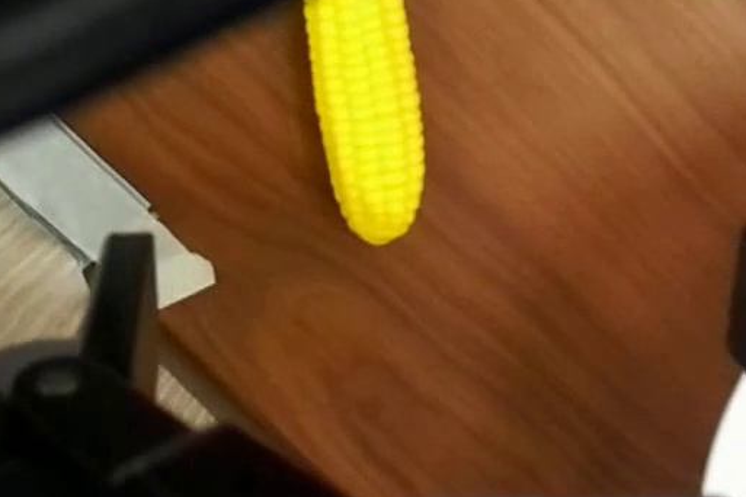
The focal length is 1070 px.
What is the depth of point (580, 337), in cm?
34.0
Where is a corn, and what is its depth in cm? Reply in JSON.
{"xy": [364, 80], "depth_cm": 29.3}
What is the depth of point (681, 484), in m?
0.349
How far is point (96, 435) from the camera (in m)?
0.106
